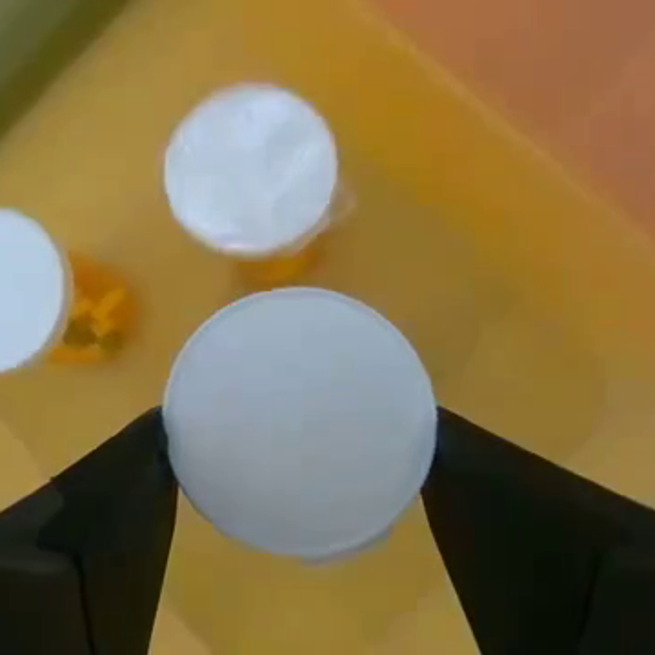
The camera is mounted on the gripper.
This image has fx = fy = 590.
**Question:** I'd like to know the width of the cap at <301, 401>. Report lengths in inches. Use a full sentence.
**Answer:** The physical width of the cap at <301, 401> comes out to 1.7 inches.

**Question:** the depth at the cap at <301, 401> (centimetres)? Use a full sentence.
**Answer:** Seen from the camera, the cap at <301, 401> lies at a depth of 9.6 centimetres.

